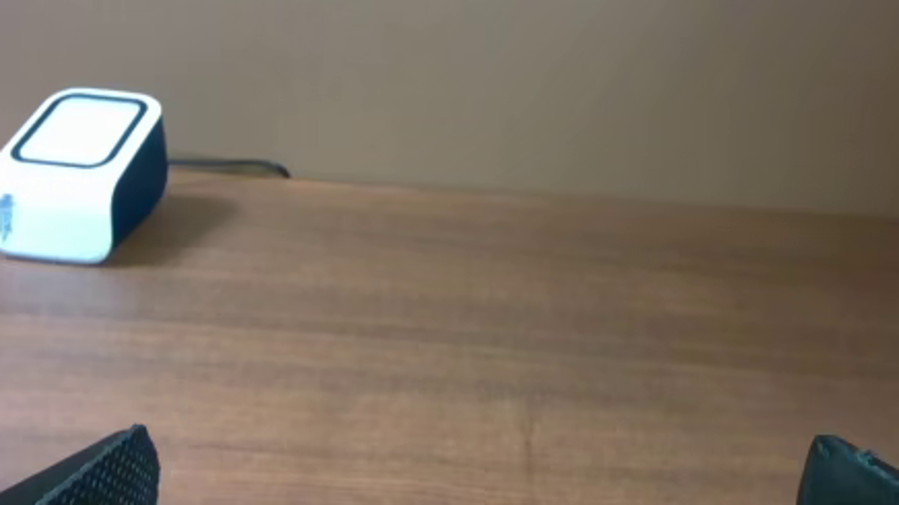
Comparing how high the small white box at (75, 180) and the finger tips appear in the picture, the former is higher.
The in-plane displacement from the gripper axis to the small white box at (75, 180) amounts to 27.1 cm left and 8.9 cm down.
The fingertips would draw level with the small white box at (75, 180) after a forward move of 34.0 cm.
